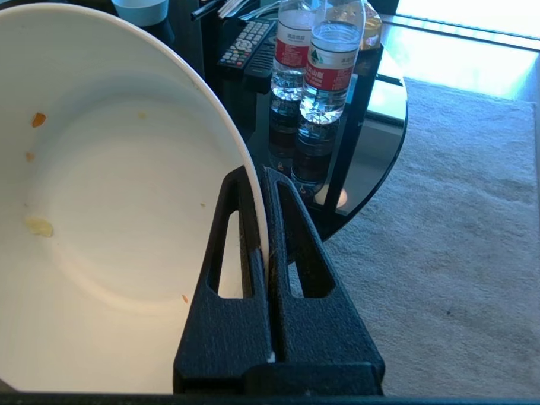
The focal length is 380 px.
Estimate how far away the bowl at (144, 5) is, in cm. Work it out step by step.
Actual span ≈ 10.8 cm
Edges: (114, 5), (168, 5)
Span in pixels = 168 − 114 = 54 px
Depth = focal length × actual span ÷ span in pixels = 380 × 10.8 ÷ 54 = 76.0 cm
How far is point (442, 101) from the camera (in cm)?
131.7
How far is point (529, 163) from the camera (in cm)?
111.9
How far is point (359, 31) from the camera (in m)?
0.466
